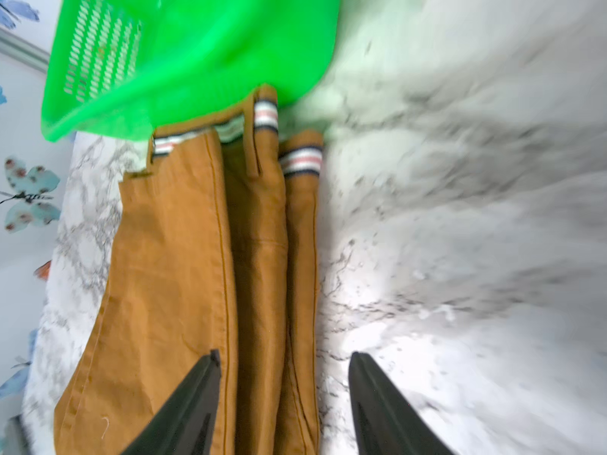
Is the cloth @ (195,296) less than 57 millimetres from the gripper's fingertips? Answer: no
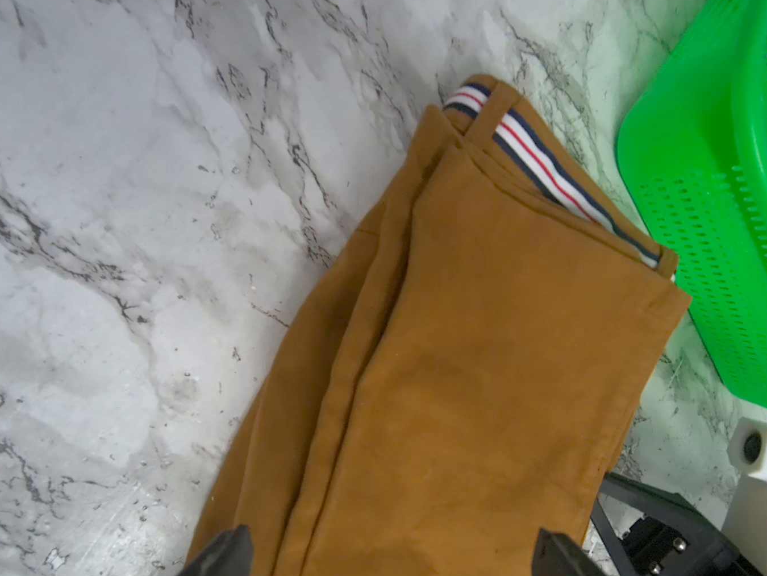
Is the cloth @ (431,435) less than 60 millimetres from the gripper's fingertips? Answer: no
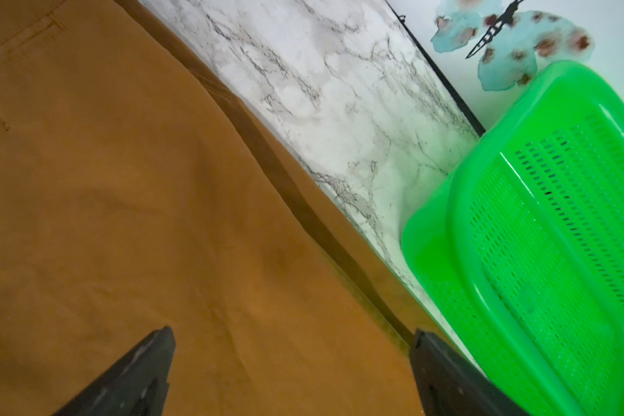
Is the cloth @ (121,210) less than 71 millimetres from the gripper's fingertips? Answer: no
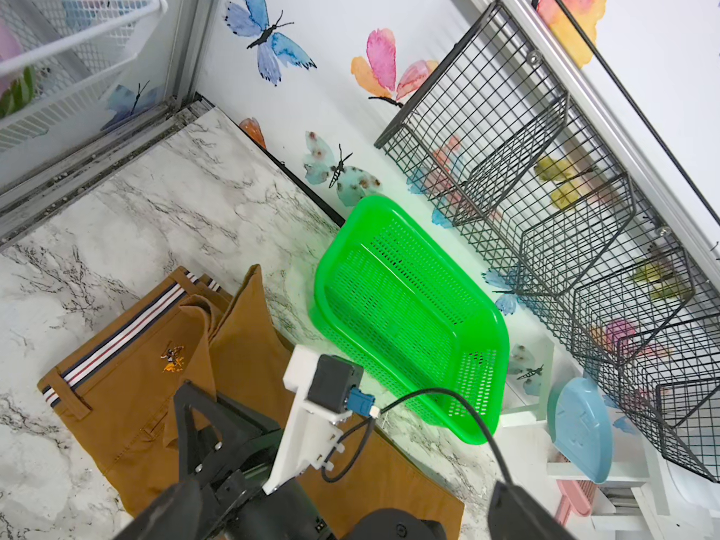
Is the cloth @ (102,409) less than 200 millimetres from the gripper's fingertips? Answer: no
